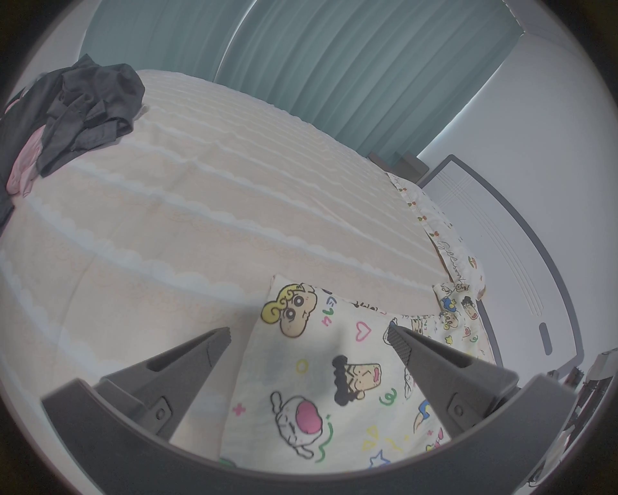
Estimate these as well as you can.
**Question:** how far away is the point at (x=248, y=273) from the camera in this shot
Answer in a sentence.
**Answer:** The z-distance from the camera to the point at (x=248, y=273) is 5.5 inches.

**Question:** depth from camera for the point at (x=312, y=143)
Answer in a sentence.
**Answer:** The distance between the lens and the point at (x=312, y=143) is 20.1 inches.

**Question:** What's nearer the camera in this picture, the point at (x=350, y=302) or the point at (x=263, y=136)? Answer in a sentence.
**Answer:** The nearer to the camera, of the point at (x=350, y=302) and the point at (x=263, y=136), is the point at (x=350, y=302).

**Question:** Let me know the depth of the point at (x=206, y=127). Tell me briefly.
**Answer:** The scene depth at the point at (x=206, y=127) is 9.9 inches.

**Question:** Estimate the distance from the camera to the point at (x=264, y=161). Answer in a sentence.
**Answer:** The range from the camera to the point at (x=264, y=161) is 10.6 inches.

